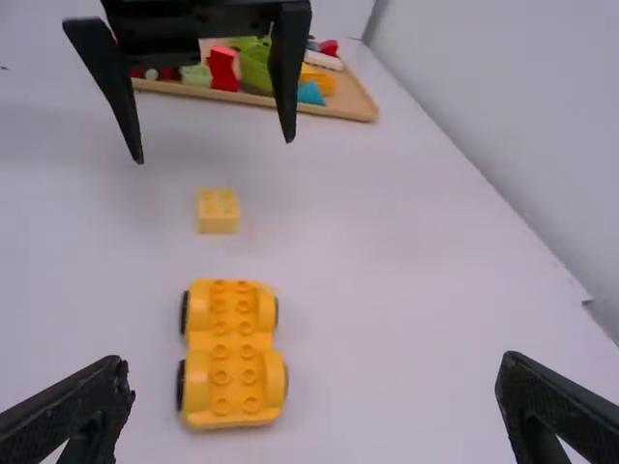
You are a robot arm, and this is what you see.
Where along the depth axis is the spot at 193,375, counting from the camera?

0.198 meters

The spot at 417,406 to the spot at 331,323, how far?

0.083 meters

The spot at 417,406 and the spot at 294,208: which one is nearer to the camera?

the spot at 417,406

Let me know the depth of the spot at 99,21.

0.201 meters

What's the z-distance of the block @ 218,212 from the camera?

0.306 meters

